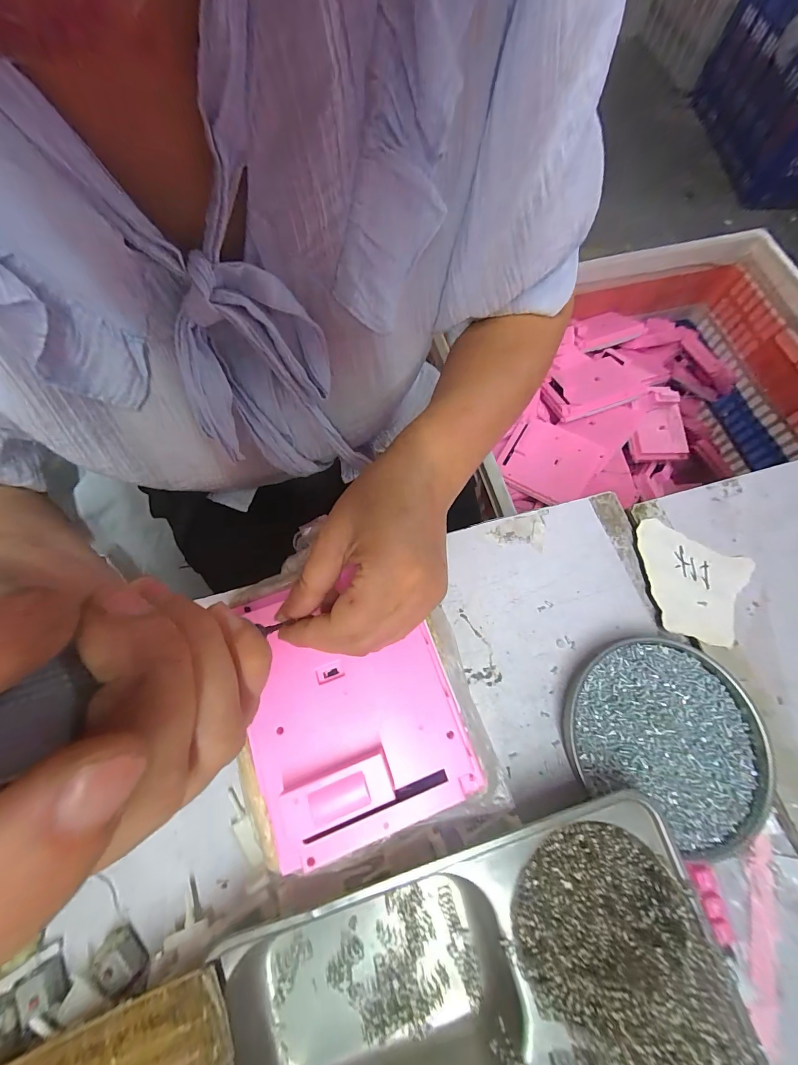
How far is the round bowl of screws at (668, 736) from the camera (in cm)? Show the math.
Endpoints: (683, 642), (683, 858)
True size ≈ 15.9 cm
Apparent size = 858 − 642 = 216 px
Focal length ≈ 380 px
Depth = focal length × true size / apparent size = 380 × 15.9 / 216 = 28.0 cm
